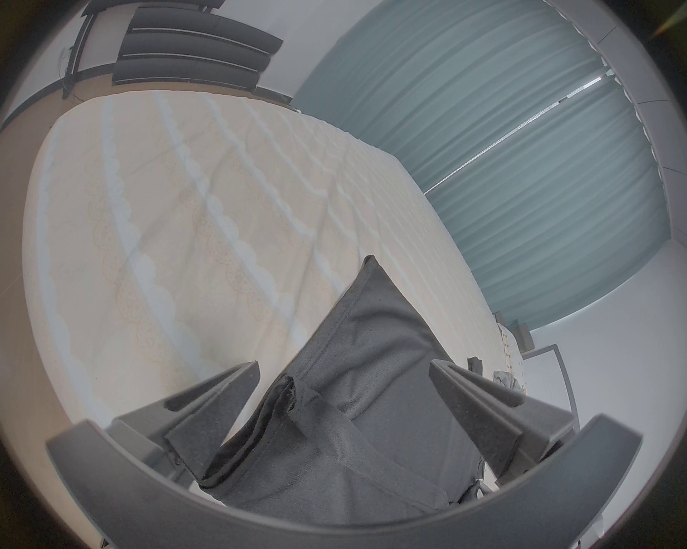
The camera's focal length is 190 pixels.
Please report the distance between the lens and point 451,228. Give it in m.
1.356 metres.
How far away does point 286,191 sit from the point where this was shot (m)?
0.220 metres.
Looking at this photo, is point 460,380 or point 310,352 farther from where the picture was taken?
Point 310,352.
in the picture how much farther away point 405,249 is than point 417,416
Give it in m.
0.201 metres.
How far from the camera would you say point 233,127 is (m)?
0.197 metres.
